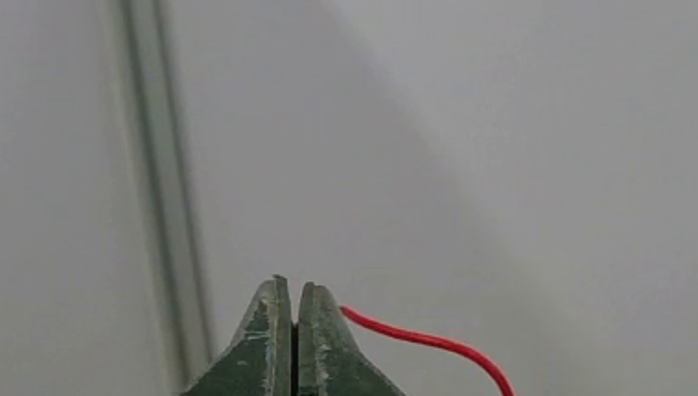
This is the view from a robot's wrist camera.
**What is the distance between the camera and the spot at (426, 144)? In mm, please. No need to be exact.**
About 447 mm

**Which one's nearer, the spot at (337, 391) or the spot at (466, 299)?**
The spot at (337, 391)

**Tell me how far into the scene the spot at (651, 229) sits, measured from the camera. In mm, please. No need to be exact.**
About 438 mm

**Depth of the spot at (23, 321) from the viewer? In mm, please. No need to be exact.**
About 482 mm

